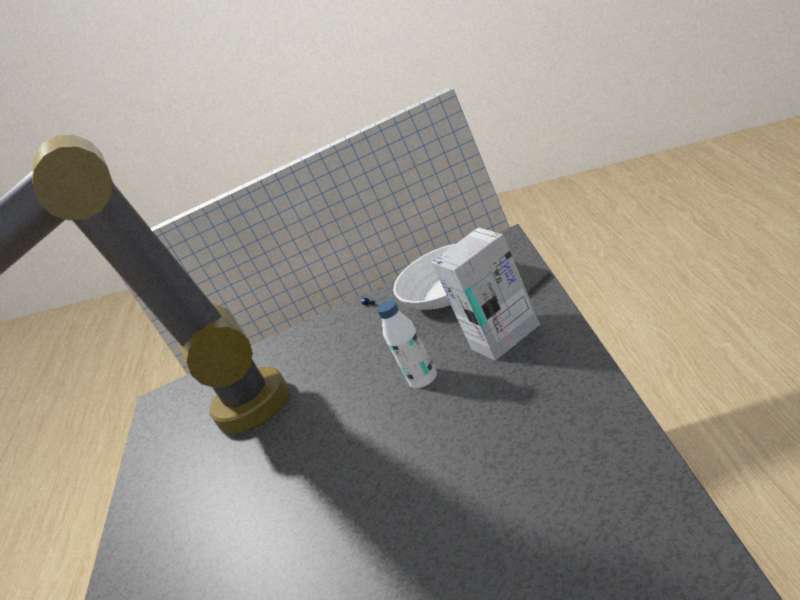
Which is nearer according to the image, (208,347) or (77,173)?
(77,173)

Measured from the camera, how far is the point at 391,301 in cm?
122.7

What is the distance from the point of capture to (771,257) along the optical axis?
2683mm

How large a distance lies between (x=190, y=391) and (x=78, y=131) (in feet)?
10.780

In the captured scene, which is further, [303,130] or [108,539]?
[303,130]

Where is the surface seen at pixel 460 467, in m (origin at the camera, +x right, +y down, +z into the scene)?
(0.079, 0.218, 1.083)

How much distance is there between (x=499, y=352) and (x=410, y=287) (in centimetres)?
30.6

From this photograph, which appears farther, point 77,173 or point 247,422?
point 247,422

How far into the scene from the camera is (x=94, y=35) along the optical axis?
4.024m

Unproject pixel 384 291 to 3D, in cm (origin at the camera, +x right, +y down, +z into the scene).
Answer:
(-2.9, -1.6, 157.8)

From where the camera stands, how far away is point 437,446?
3.732ft

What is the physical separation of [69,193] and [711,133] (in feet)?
9.848

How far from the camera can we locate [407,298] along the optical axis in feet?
4.836

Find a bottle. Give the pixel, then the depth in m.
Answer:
(406, 345), 1.231 m

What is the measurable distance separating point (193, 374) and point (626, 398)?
66.0cm

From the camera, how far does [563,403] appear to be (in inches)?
43.44

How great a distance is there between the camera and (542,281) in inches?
53.83

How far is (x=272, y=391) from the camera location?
137.3cm
